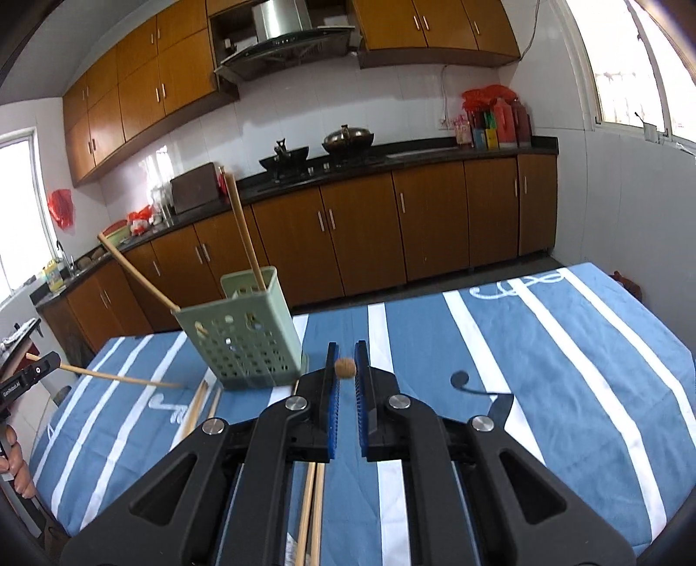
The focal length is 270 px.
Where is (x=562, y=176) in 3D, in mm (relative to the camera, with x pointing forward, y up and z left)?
(1226, 687, -1396)

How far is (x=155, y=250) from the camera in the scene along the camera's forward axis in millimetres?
1390

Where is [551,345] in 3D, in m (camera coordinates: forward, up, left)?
(0.280, -0.084, -0.276)

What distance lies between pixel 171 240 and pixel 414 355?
159.8cm

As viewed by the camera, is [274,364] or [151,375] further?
[151,375]

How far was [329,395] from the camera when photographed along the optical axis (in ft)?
0.272

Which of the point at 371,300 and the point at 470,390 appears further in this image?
the point at 371,300

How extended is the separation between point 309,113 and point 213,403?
1.858m

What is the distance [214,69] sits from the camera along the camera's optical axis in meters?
1.086

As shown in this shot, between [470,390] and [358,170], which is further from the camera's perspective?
[358,170]

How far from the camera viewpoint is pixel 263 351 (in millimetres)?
302

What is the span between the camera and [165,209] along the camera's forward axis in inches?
67.59

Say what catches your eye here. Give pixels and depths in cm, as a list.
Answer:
- holder [244, 348]: 30.0 cm

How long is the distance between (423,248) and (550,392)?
4.367 feet

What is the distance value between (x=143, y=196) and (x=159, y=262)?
887 mm

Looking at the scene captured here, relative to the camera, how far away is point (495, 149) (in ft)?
4.275

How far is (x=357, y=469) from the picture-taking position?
0.213 m

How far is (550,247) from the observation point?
1.509 m
